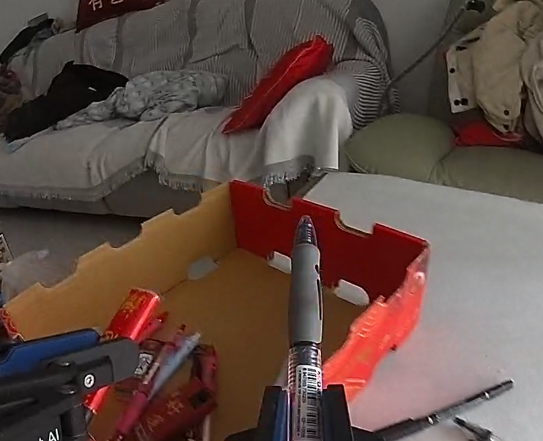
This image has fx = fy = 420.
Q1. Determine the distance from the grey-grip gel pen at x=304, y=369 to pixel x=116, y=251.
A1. 30.9 centimetres

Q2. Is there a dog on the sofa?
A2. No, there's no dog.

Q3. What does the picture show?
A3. A gripper holds a pen upright near an open cardboard box with red items in it, with a draped sofa in the background.

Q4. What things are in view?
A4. Pens, an open box, red packets, a gripper, a sofa, cushions, clothes and a table.

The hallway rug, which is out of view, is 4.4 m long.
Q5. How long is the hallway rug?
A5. 4.4 m

